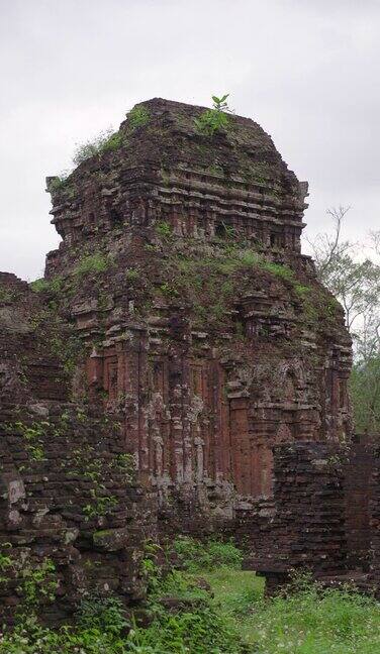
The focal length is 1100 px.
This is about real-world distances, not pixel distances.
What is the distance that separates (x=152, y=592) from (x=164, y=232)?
46.5ft

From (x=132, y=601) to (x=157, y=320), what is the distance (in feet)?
40.9

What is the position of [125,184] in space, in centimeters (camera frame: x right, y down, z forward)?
(-139, -311, 2397)

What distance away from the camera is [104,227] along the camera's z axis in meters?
24.5

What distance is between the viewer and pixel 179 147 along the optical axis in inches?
978

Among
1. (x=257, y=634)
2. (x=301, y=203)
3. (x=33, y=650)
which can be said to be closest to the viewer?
(x=33, y=650)

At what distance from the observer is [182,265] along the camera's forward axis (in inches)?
926

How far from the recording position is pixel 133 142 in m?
24.7

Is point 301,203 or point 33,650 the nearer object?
point 33,650

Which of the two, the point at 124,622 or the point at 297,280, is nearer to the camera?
the point at 124,622

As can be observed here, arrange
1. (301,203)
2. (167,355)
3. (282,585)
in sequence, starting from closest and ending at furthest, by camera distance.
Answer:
(282,585) → (167,355) → (301,203)

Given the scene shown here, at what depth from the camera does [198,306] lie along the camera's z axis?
23141 millimetres

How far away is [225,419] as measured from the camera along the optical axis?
23.0 m

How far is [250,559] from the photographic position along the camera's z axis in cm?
1636

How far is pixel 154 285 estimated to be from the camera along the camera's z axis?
73.8 feet

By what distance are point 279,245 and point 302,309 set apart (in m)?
2.21

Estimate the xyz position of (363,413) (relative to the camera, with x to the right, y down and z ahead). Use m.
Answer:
(6.25, 3.11, 39.75)

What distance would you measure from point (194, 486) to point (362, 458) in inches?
245

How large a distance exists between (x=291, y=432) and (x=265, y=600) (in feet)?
25.2

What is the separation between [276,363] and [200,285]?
7.65ft

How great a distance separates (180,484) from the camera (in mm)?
21719

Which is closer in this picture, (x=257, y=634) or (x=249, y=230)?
(x=257, y=634)

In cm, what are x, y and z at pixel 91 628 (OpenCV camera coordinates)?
(-83, 254, 928)
